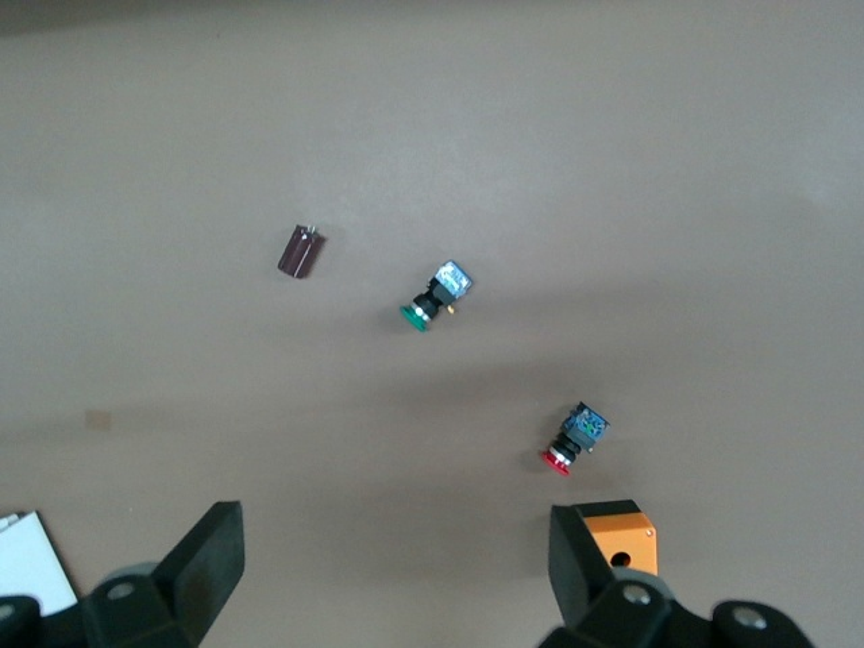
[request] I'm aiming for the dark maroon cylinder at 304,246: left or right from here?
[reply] left
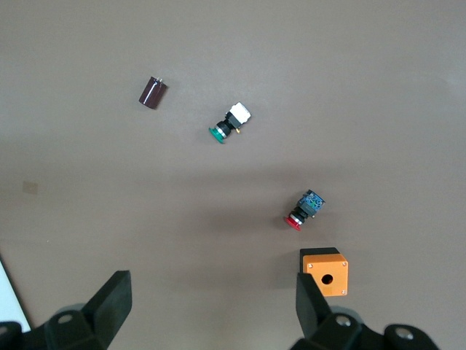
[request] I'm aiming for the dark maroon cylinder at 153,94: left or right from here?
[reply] left
